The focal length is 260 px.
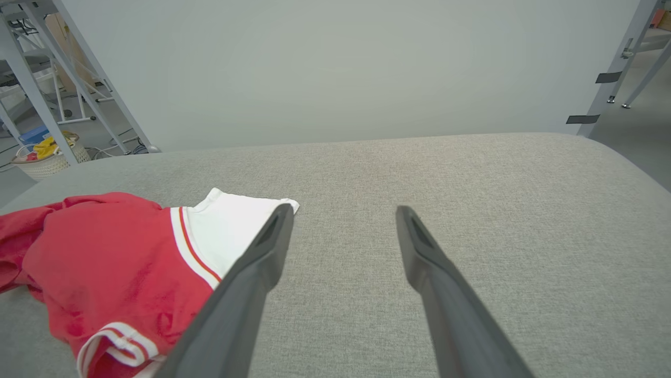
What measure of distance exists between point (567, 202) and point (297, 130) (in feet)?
1.848

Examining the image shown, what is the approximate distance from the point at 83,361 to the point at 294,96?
1.884ft

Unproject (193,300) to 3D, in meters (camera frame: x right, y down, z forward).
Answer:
(-0.119, 0.093, 0.213)

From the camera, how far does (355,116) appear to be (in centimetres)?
63.2

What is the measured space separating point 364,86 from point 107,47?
63.5 centimetres

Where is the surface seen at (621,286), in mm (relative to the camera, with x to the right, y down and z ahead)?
(242, 83, 206)

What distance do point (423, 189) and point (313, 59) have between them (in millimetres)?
401

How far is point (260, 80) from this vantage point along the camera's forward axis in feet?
1.990

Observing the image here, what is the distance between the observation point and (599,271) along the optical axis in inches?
8.58

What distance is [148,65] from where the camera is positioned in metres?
0.621

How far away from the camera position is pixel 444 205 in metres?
0.294

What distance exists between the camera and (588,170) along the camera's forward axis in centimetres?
32.4

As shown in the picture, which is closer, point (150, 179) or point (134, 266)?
point (134, 266)

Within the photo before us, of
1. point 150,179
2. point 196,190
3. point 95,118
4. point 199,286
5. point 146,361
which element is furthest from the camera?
point 95,118

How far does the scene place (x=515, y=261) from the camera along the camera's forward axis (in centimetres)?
23.3

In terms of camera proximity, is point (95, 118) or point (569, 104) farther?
point (95, 118)

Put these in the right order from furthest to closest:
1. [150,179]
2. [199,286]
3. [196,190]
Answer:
[150,179]
[196,190]
[199,286]

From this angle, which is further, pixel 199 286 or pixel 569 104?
pixel 569 104

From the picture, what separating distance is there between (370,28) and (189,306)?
21.45 inches

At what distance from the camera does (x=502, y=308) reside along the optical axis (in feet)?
0.668

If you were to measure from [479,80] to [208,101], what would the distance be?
64.9 cm

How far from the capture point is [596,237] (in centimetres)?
24.5

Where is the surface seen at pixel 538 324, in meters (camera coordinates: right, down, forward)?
(0.156, 0.104, 0.192)
